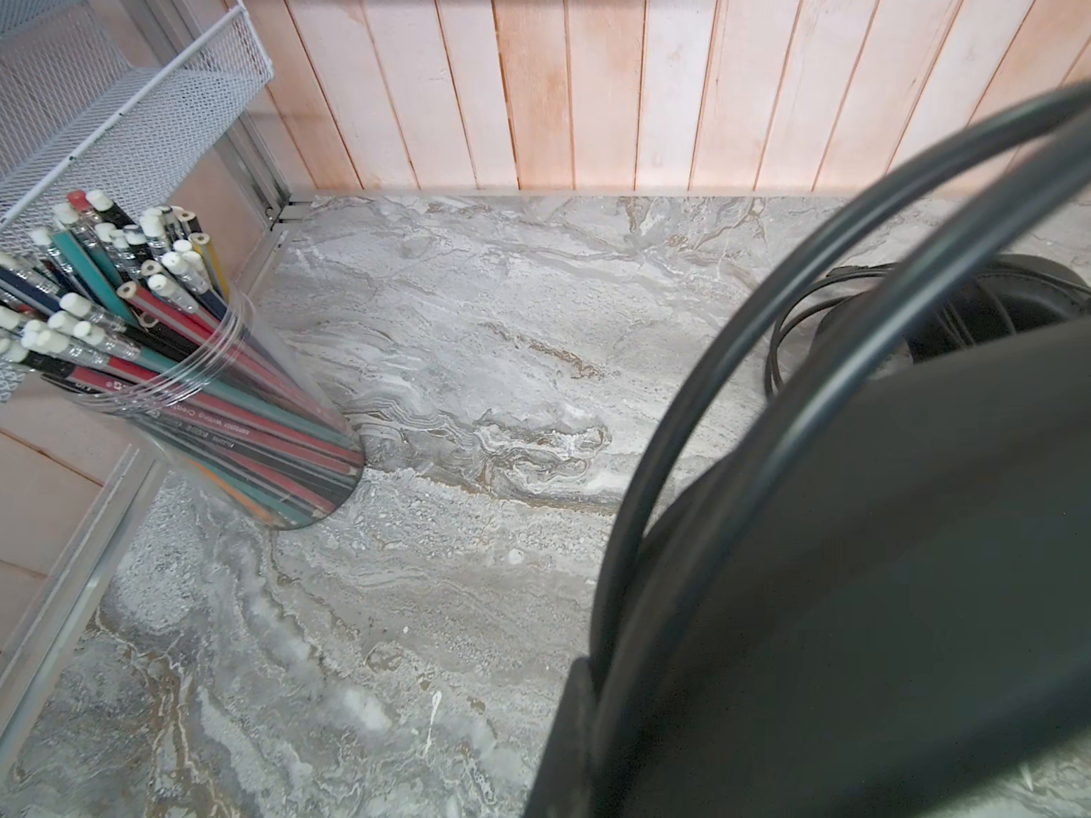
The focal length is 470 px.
Along its longest axis, how long is the pencil jar @ (220, 397) (m)? That's around 0.158 m.
Give me the range from the camera to the pencil jar @ (220, 397). Use m. The camera is 0.238 m from the pencil jar @ (220, 397).
